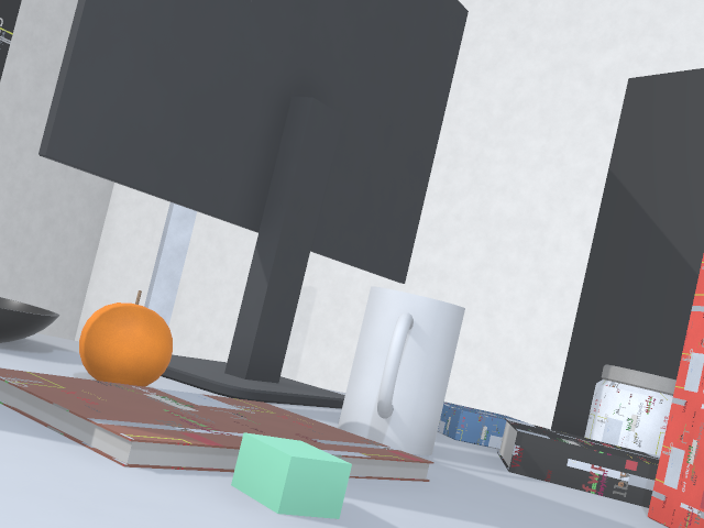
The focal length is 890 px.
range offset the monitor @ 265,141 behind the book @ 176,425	387 mm
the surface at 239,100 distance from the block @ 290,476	491 mm
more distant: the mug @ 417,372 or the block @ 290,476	The mug
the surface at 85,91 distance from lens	641 mm
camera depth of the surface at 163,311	2771 mm
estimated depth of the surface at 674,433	616 mm
